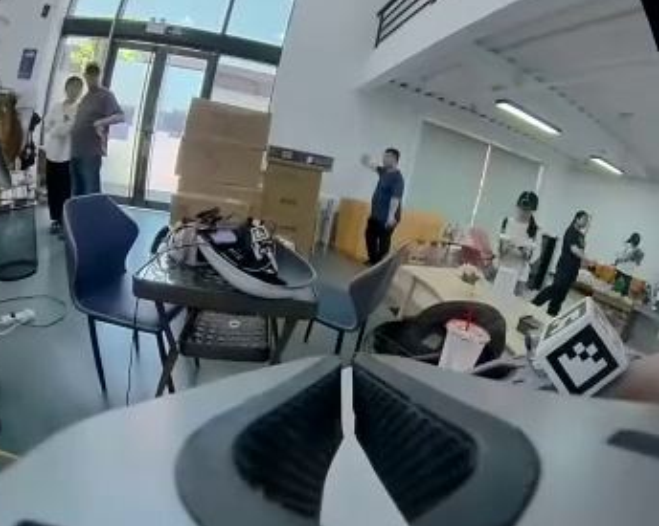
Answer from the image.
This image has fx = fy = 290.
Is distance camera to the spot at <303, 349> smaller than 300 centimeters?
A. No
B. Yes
B
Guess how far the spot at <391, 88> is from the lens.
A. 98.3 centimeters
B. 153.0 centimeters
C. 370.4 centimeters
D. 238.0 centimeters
C
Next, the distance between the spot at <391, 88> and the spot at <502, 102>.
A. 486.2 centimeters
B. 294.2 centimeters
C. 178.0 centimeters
C
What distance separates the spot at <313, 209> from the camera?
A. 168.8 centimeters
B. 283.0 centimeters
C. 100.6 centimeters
B
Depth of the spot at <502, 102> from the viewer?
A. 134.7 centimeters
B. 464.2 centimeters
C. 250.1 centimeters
C
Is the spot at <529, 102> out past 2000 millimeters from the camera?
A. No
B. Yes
B
